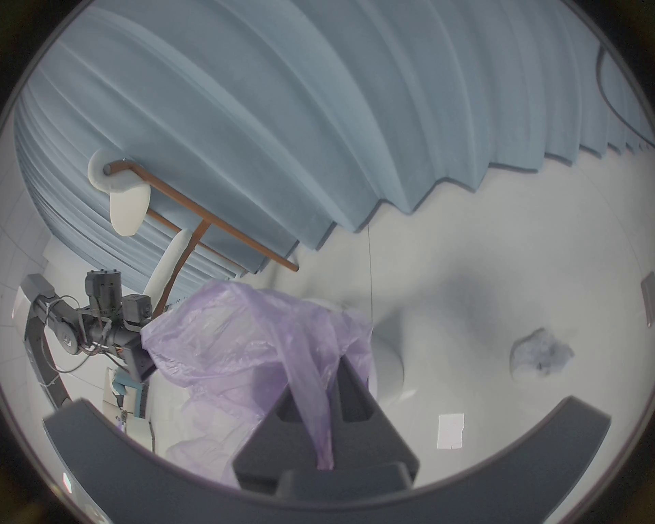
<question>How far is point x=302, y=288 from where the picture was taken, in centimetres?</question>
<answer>It's roughly 63.9 centimetres from the lens.</answer>
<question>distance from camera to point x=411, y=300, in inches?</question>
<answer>I'd estimate 15.2 inches.</answer>
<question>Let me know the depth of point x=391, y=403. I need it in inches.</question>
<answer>Roughly 11.9 inches.</answer>
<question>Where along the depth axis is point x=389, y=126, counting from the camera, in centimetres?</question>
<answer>It's roughly 29.6 centimetres from the lens.</answer>
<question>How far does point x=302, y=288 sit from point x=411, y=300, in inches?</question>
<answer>Around 15.2 inches.</answer>
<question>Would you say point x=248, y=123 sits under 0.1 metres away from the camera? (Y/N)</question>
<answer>N</answer>
